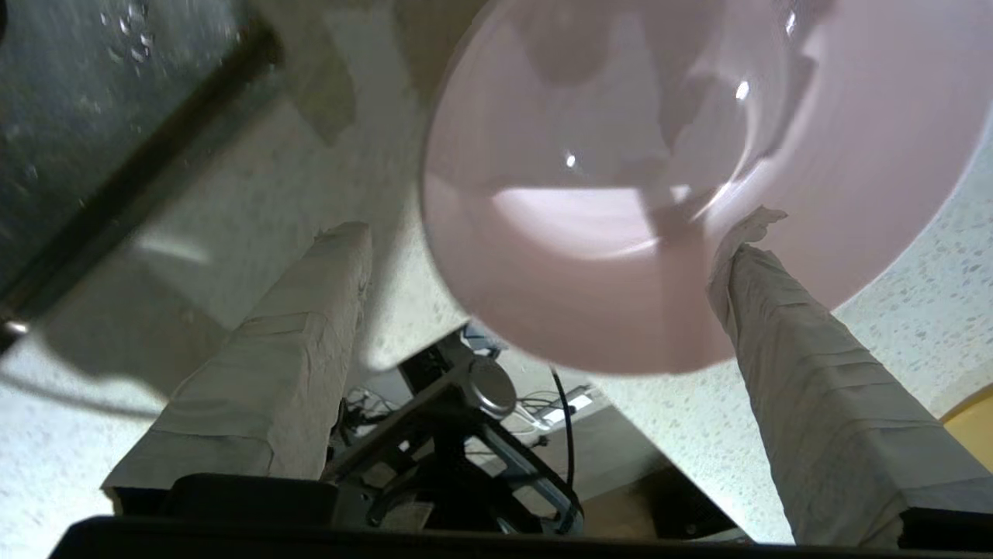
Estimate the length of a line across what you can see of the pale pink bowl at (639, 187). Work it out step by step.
True size: about 11.7 cm
Edges: (421, 187), (954, 187)
Size in the image = 954 - 421 = 533 px
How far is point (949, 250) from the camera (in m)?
0.188
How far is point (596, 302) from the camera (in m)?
0.160
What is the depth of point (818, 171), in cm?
13.7
